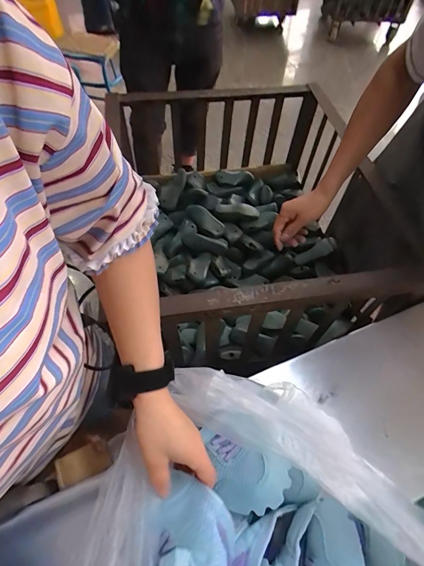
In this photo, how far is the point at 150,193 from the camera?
1.195 ft

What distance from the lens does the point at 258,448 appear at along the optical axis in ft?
1.170

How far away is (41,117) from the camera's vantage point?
0.621ft

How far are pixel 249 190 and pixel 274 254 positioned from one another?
0.809 ft

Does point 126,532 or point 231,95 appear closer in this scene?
point 126,532

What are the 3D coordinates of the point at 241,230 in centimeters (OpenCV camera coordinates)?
(9.6, -17.1, 105.8)

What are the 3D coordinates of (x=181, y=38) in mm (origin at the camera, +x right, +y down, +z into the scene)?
(-101, -814, 1074)

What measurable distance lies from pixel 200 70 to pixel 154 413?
1.204 m

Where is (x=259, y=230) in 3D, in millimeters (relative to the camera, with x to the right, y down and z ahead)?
(157, -174, 1070)

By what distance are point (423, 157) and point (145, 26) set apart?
0.946 meters

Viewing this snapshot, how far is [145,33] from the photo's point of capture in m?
1.063

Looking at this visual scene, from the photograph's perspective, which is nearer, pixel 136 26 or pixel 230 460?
pixel 230 460

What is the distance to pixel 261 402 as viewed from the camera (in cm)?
34.0

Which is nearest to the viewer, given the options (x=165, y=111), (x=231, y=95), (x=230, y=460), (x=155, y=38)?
(x=230, y=460)

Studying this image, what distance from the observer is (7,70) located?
6.97 inches

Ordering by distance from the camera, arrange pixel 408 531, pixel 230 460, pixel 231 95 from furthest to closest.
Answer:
pixel 231 95, pixel 230 460, pixel 408 531

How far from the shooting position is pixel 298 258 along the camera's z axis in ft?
3.351

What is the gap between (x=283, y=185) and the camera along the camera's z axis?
1139 millimetres

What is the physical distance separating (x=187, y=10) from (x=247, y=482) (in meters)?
1.292

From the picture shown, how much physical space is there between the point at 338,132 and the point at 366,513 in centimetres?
80.0

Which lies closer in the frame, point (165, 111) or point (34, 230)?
point (34, 230)

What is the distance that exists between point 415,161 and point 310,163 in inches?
14.83

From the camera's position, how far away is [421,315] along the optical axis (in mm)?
590
